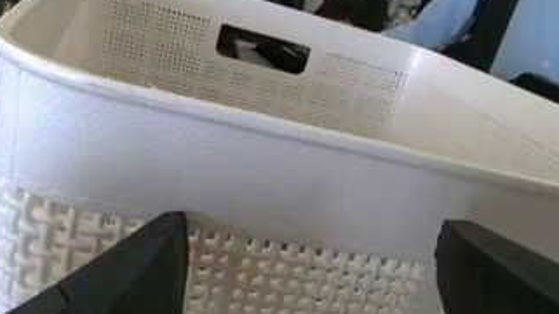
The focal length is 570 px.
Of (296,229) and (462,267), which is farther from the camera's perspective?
(296,229)

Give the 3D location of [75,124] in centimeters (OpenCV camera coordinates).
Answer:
(-3.8, -0.6, 10.4)

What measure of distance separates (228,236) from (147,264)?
1.50 inches

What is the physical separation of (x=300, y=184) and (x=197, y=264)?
28 millimetres

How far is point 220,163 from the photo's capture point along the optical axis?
0.364 ft

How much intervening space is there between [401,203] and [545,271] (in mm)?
43

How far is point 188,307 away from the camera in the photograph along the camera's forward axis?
12.4 cm

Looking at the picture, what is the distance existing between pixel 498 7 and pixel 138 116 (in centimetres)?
72.4

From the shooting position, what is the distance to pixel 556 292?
0.07 meters

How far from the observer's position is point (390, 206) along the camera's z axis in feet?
0.40

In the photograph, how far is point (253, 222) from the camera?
0.386 ft

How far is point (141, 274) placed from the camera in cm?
7.9

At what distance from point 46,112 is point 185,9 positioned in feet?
0.87

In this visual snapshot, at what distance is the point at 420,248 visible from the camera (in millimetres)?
128

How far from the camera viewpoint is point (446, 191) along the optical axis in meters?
0.12

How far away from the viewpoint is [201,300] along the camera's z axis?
124 mm

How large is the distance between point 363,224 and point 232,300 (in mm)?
33

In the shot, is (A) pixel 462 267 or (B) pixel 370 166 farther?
(B) pixel 370 166

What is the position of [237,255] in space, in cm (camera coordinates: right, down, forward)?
(-0.9, 2.1, 12.0)

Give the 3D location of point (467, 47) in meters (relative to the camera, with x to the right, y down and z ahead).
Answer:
(0.249, -0.145, 0.751)
